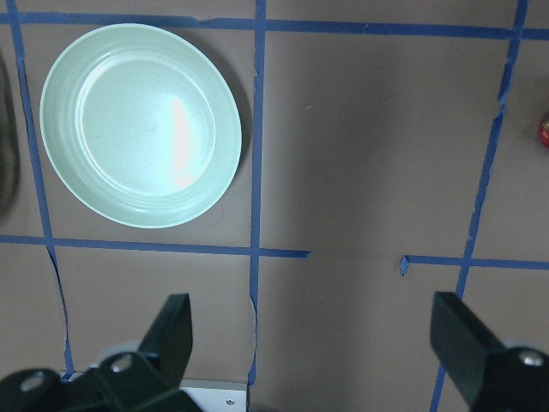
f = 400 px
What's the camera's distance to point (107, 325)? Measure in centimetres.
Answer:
About 49.7 centimetres.
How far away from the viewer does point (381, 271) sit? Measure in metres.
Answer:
About 0.456 metres.
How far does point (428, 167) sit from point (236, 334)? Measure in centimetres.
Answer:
About 29.7 centimetres.
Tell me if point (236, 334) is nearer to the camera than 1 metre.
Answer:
Yes.
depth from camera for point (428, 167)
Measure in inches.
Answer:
About 16.3 inches.
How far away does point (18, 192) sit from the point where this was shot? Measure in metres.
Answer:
About 0.441 metres.
